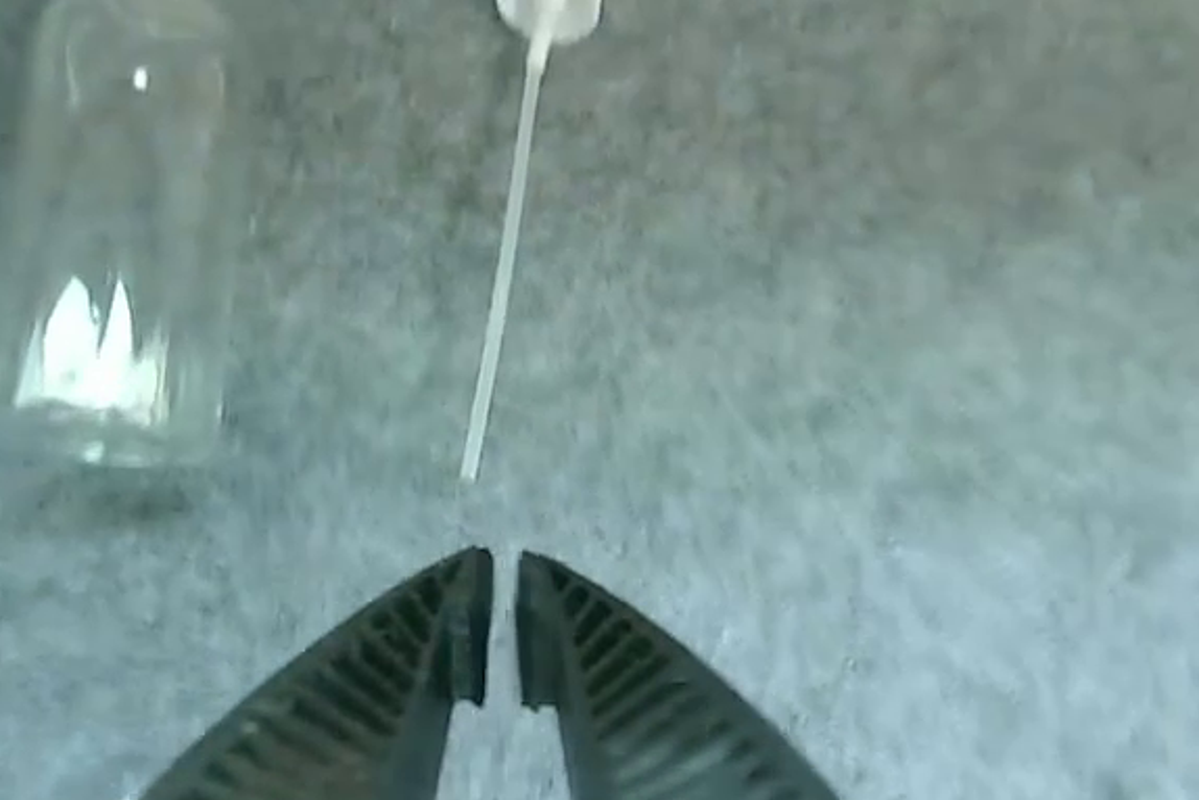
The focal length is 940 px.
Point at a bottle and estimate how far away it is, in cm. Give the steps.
Location: (113, 216)
Edges: (12, 173), (234, 198)
Size in the image = sqrt((234 - 12)**2 + (198 - 173)**2) = 223 px
Real size ~ 5.0 cm
Depth = focal length * real size / size in the image = 940 * 5.0 / 223 = 21.1 cm
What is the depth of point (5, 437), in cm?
19.8
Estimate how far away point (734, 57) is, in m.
0.23
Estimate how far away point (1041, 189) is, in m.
0.22
